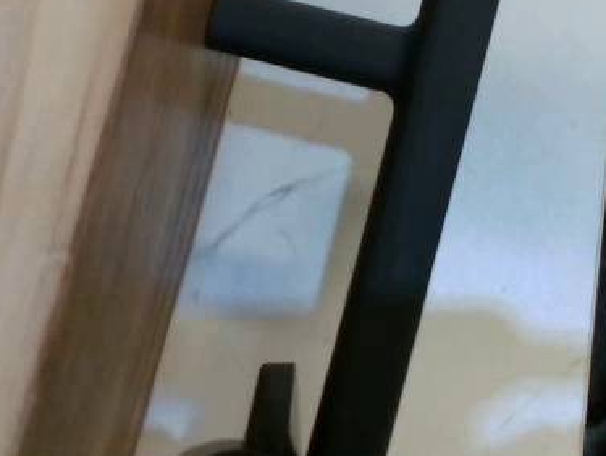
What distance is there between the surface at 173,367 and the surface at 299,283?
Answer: 0.040 m
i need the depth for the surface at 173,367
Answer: 0.258 m
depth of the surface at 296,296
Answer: 0.259 m
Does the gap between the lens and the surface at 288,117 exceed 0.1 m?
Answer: yes
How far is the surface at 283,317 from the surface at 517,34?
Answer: 0.101 m
